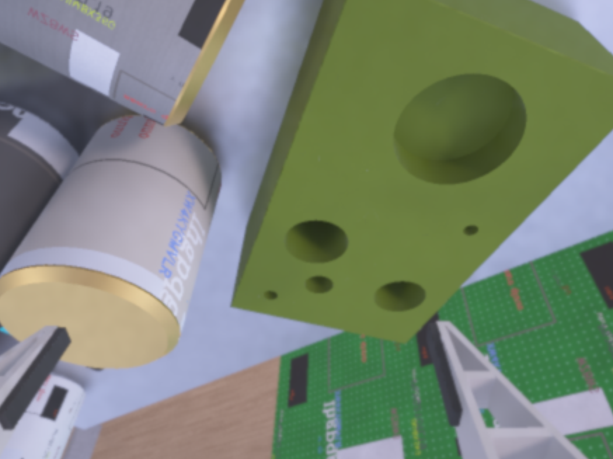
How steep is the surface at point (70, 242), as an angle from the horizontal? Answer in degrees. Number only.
90
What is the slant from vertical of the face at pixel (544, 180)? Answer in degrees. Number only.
90
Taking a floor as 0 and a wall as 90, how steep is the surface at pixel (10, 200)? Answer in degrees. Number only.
90
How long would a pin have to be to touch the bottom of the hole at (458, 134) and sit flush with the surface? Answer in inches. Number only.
0.7
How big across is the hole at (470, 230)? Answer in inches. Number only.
0.3
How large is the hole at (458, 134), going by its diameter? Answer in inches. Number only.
1.9
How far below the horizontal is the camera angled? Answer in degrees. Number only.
44
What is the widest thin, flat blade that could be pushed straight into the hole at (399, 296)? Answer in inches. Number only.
1.1
